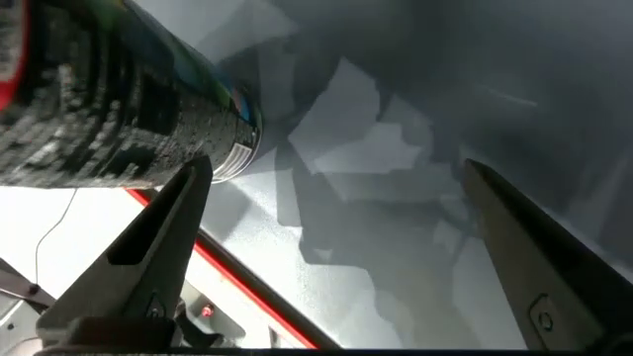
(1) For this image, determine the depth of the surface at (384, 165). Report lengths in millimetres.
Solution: 206 mm
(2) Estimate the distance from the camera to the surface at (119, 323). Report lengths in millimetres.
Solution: 62 mm
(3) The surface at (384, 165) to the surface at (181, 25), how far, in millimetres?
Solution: 173 mm
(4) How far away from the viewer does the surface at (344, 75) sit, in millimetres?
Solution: 214 mm
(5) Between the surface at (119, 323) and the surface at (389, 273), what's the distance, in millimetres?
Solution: 164 mm
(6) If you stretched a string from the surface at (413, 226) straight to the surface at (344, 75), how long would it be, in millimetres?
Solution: 108 mm
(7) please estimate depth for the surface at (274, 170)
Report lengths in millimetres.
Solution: 212 mm
